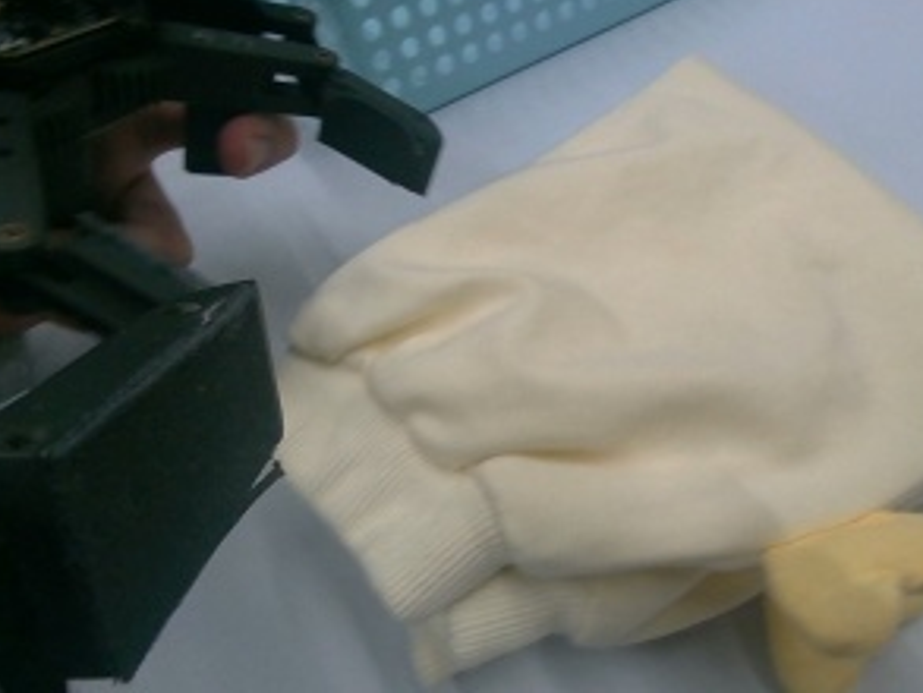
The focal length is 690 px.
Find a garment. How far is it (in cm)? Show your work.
Location: (688, 316)
Opposite edges: (516, 174), (759, 587)
Apparent size = √((759 - 516)² + (587 - 174)²) = 479 px
True size ≈ 12.5 cm
Depth = focal length × true size / apparent size = 690 × 12.5 / 479 = 18.0 cm
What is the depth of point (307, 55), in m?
0.199
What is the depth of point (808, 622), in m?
0.135
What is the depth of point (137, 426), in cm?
6.1
